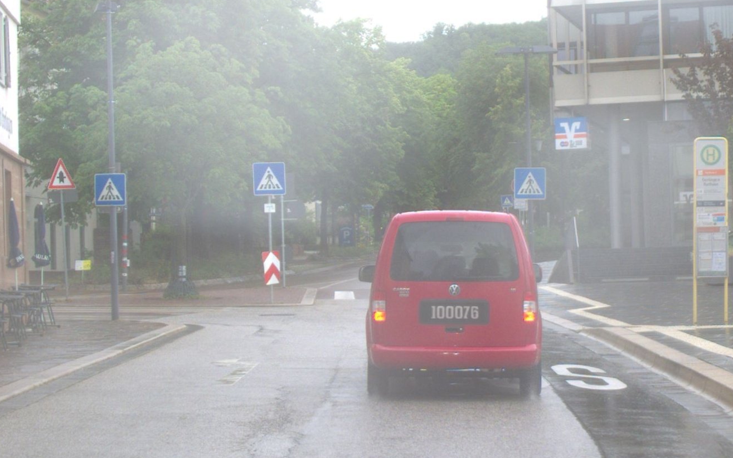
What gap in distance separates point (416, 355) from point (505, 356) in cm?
83

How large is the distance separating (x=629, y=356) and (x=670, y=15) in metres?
42.2

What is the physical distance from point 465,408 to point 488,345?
0.67m

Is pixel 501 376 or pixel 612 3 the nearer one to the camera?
pixel 501 376

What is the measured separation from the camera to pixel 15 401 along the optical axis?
714 inches

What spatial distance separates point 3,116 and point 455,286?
14.3 m

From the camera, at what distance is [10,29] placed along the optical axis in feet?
103

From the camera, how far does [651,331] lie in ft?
91.3

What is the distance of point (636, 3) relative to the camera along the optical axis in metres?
62.8

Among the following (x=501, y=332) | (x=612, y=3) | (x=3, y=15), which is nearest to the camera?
(x=501, y=332)

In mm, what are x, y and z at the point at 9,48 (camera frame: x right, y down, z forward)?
(-5808, -2918, 31182)

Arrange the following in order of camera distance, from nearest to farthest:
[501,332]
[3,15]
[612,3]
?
[501,332] < [3,15] < [612,3]

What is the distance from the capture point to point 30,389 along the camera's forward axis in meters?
19.2

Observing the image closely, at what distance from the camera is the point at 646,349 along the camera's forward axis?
25628mm

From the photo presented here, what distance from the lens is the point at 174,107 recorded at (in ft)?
159

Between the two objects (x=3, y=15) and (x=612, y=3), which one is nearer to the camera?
(x=3, y=15)

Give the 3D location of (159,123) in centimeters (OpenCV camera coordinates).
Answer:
(-484, -243, 4468)

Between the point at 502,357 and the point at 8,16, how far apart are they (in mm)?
15962

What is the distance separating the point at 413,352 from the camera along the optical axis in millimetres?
17842

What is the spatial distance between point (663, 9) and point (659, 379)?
146 feet

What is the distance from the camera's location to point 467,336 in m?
17.9

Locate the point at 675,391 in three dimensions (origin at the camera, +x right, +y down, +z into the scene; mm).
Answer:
(3230, 1683, 19866)
